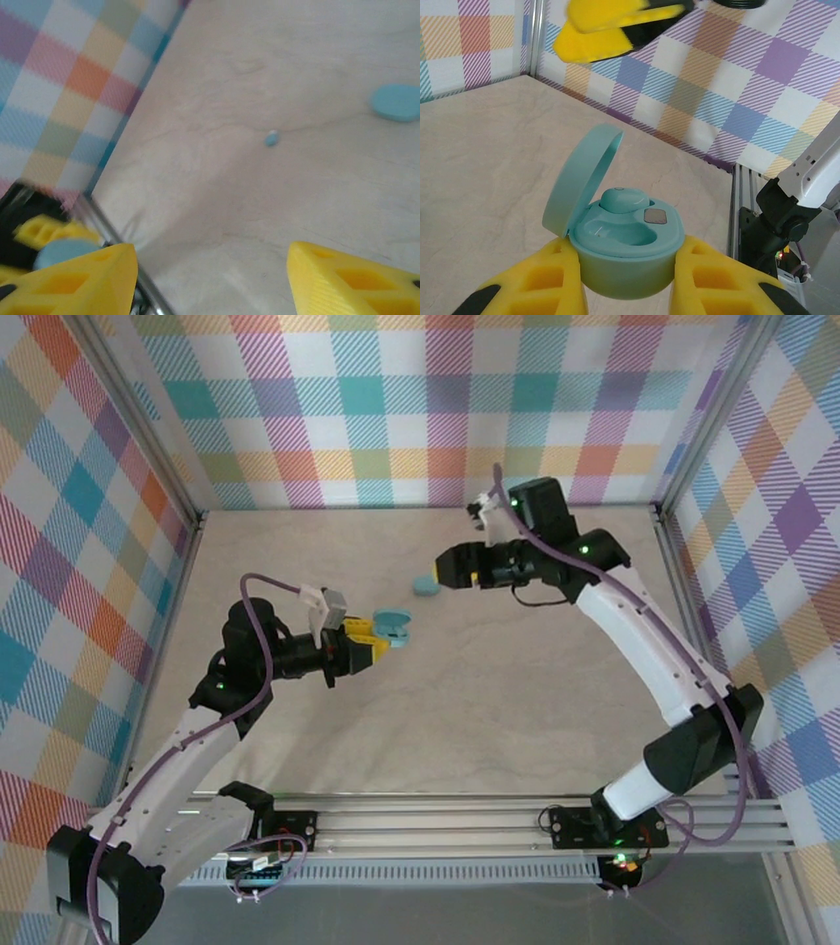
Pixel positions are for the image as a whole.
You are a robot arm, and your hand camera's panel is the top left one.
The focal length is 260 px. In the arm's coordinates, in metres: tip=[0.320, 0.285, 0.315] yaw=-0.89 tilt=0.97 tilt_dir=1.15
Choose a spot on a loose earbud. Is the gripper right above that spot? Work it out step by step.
Loose earbud: at (271, 138)
Where the gripper would land: (342, 255)
Error right in the picture ~ -0.071 m
Error up in the picture ~ 0.179 m
Picture right, in the arm's axes = (cos(yaw), sin(yaw)) = (cos(-0.89), sin(-0.89)) = (0.629, -0.777)
Picture up, in the arm's axes = (-sin(yaw), cos(yaw)) = (0.777, 0.629)
Move = error right * picture right + error up * picture up = -0.071 * (0.629, -0.777) + 0.179 * (0.777, 0.629) = (0.094, 0.168) m
Target = tip + move = (0.320, 0.285) + (0.094, 0.168) = (0.414, 0.453) m
Length of the move = sqrt(0.094**2 + 0.168**2) = 0.193 m
Lined up (within 0.02 m)? 0.193 >= 0.02, so no
